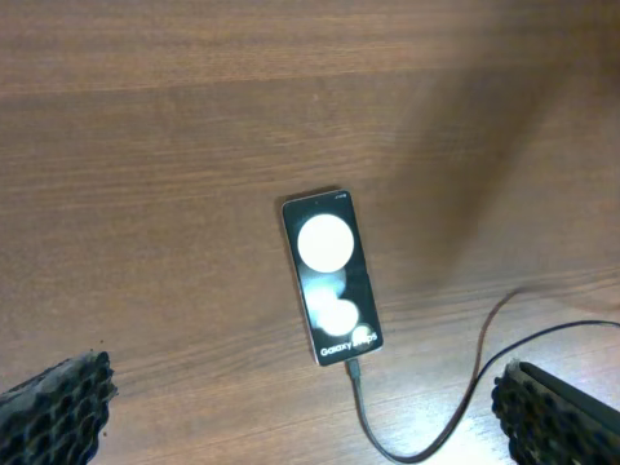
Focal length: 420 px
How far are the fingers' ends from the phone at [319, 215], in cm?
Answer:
31.8 centimetres.
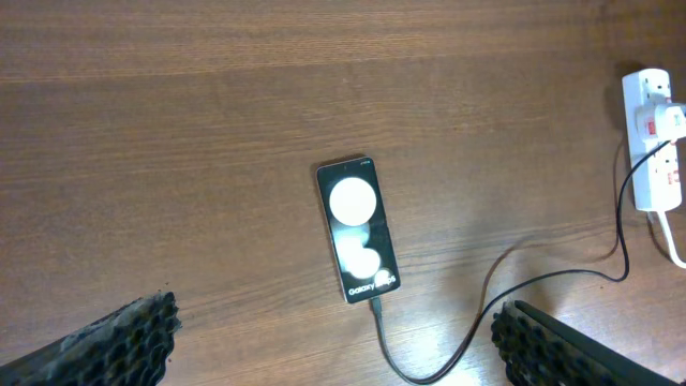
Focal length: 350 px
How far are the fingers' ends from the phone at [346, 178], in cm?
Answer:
31.7 centimetres.
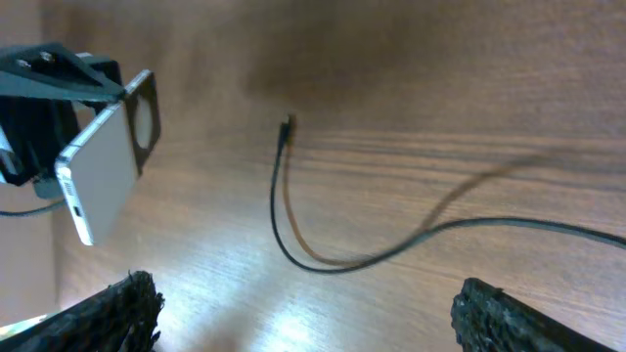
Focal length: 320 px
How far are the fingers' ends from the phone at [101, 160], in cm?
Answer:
18.8 centimetres.
